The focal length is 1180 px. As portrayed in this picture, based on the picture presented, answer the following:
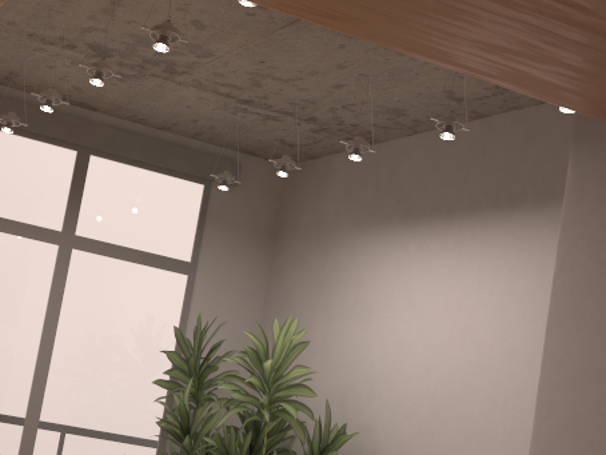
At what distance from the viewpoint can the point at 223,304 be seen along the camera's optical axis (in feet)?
28.8

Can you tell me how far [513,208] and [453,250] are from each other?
527 millimetres

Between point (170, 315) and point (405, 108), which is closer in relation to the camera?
point (405, 108)

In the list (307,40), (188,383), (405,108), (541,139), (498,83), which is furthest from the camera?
(188,383)

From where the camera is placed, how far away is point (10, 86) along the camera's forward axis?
803 centimetres

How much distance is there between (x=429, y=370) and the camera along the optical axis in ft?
22.9

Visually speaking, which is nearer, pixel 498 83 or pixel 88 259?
pixel 498 83

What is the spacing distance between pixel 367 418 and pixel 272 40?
2516mm

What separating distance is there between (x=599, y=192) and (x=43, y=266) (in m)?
4.31

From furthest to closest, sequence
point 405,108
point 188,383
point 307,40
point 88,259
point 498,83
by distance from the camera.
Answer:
point 88,259 → point 188,383 → point 405,108 → point 307,40 → point 498,83

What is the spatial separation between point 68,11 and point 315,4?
106 inches

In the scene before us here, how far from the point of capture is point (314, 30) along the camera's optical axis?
6.01 metres

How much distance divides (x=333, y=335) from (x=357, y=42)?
2519 millimetres

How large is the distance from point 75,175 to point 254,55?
224 centimetres

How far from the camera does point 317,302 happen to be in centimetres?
826

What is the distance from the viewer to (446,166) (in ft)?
24.0

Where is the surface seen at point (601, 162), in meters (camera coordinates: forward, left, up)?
(5.09, -1.23, 0.27)

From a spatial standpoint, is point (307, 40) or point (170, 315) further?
point (170, 315)

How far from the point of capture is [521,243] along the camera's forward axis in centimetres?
654

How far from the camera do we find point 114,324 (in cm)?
832

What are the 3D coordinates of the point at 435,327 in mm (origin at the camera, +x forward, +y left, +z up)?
(7020, -767, -587)

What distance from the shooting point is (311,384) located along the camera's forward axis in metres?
8.07

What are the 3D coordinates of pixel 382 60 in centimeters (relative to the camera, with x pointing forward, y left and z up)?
(633, -41, 88)
